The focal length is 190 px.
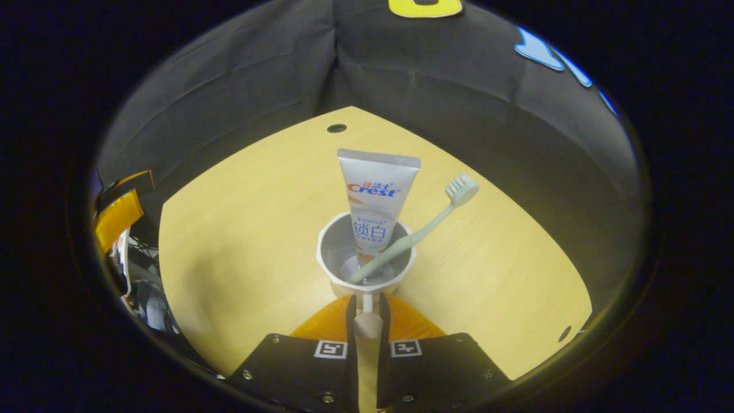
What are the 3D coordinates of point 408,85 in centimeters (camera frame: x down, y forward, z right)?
(-40.8, 35.4, 12.1)

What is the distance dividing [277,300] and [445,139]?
522mm

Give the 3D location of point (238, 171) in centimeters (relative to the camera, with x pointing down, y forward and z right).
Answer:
(-14.1, 36.0, -29.1)

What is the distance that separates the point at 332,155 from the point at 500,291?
378 mm

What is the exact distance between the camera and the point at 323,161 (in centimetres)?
33.7

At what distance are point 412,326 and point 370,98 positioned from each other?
65.1cm

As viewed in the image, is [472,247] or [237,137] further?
[237,137]

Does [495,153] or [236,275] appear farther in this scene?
[495,153]

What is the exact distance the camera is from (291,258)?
0.221 metres

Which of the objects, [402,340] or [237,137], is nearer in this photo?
[402,340]

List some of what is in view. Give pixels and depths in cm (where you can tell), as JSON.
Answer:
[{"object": "pale green toothbrush", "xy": [413, 240], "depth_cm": 12.4}, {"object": "white cup", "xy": [334, 258]}, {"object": "toothpaste tube", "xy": [376, 195]}]

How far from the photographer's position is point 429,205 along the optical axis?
0.254 metres

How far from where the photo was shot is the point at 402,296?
18.8 centimetres

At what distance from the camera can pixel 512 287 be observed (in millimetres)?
172

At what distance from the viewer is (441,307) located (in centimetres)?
17.6

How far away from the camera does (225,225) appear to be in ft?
0.869

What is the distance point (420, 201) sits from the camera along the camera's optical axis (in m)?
0.259

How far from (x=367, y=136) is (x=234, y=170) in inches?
13.12
